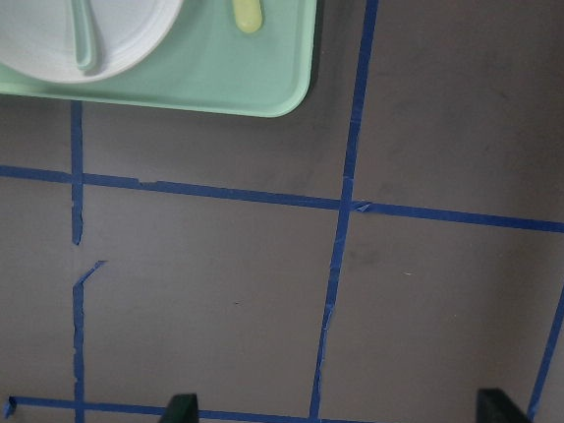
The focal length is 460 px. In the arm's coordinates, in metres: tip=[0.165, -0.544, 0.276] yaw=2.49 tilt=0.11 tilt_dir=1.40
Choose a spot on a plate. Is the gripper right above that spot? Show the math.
Plate: pixel (28, 33)
Spot straight below the gripper: (300, 240)
Error right in the picture ≈ -0.219 m
Error up in the picture ≈ 0.185 m
Picture right, in the arm's axes = (cos(yaw), sin(yaw)) = (cos(2.49), sin(2.49)) = (-0.795, 0.606)
Picture up, in the arm's axes = (-sin(yaw), cos(yaw)) = (-0.606, -0.795)
Move = error right * picture right + error up * picture up = -0.219 * (-0.795, 0.606) + 0.185 * (-0.606, -0.795) = (0.062, -0.280) m
Target = tip + move = (0.165, -0.544) + (0.062, -0.280) = (0.227, -0.824) m
Distance to move = sqrt(0.062^2 + (-0.280)^2) = 0.287 m
Lined up (within 0.02 m)? 0.287 >= 0.02, so no
